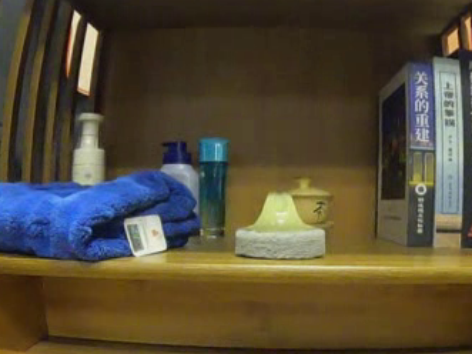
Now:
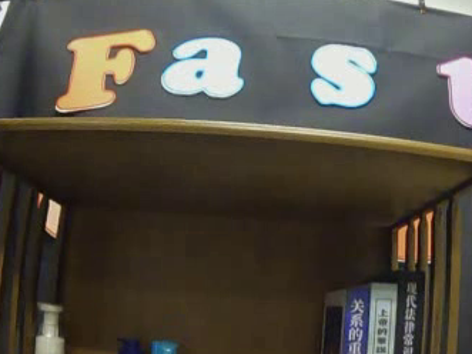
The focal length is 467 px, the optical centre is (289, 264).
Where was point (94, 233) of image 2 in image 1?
[133, 54]
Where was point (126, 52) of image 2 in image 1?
out of view
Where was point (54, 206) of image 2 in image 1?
[92, 30]
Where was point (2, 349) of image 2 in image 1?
[37, 153]
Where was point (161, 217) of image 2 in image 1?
[203, 35]
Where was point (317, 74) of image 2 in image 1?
out of view
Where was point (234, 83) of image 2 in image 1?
out of view
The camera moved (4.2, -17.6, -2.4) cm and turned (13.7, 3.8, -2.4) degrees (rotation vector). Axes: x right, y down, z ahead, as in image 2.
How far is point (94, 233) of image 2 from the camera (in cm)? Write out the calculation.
In image 1: (133, 54)
Lens distortion: too large to triangulate
Depth by eye ~ 75.7 cm
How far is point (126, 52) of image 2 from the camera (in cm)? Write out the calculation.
In image 1: out of view, so can't triangulate
Depth by eye ~ 136.1 cm
